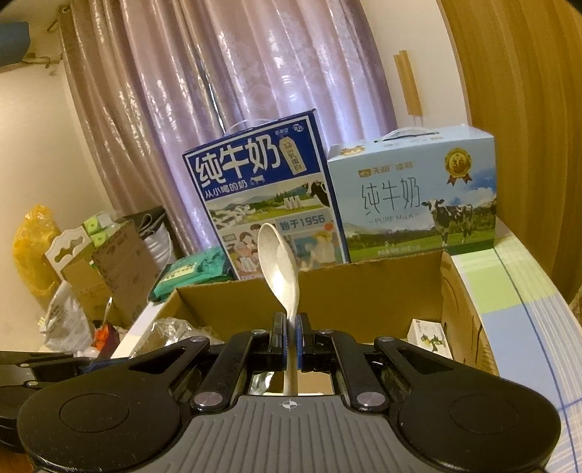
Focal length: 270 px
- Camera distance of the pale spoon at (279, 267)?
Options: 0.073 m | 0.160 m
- 0.160 m
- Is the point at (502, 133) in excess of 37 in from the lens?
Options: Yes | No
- No
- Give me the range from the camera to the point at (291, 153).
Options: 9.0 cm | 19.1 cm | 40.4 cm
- 40.4 cm
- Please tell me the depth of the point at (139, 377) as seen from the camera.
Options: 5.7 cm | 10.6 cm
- 5.7 cm
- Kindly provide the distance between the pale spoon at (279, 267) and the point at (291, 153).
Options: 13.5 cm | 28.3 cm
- 28.3 cm
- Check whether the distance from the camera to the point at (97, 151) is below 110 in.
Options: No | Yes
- Yes
